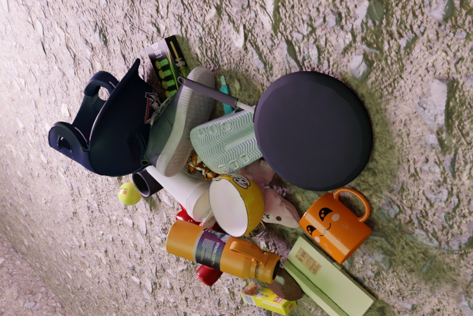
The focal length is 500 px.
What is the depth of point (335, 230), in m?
0.796
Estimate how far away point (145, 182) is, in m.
1.208
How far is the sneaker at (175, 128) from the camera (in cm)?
96.5
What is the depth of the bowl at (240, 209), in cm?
92.3
